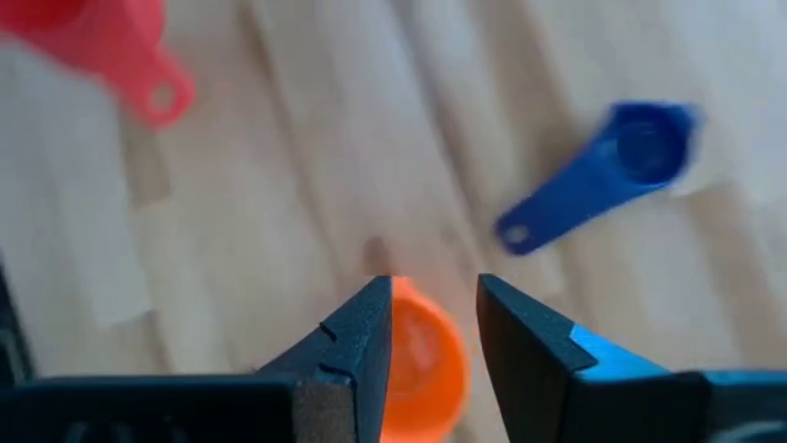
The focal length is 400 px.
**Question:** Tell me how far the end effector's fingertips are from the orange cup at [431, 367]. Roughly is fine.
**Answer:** 14 cm.

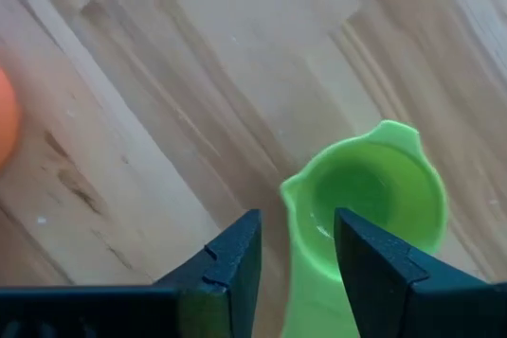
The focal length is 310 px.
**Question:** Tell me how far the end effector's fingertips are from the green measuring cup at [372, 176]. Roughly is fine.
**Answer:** 5 cm.

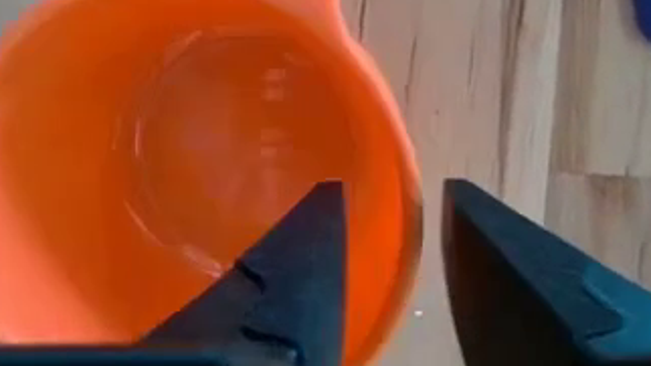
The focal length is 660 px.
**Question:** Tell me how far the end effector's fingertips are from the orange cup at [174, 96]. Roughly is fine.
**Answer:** 7 cm.

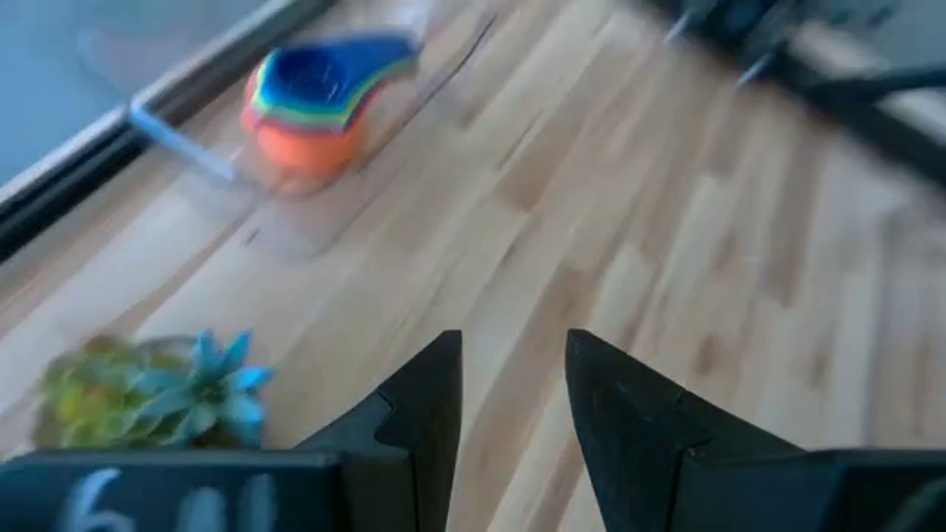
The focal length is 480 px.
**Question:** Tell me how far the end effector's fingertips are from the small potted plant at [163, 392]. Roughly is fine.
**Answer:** 19 cm.

